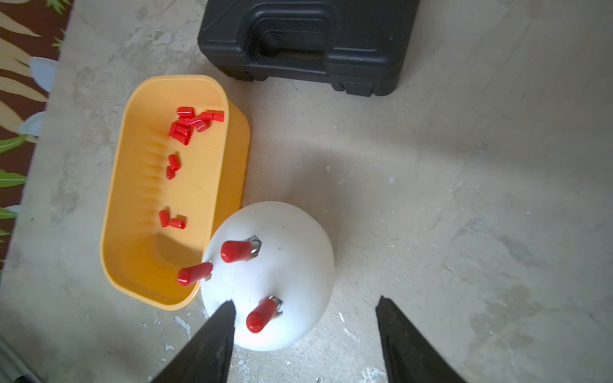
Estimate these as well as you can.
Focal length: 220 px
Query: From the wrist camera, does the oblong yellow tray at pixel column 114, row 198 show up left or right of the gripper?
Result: left
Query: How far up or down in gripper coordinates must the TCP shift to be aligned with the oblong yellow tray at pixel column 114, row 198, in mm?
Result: 43 down
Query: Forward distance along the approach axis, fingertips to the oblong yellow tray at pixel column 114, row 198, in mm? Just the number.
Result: 177
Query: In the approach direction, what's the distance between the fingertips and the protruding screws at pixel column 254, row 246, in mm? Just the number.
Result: 57
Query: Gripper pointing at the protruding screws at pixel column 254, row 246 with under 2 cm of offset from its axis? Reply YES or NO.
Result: NO
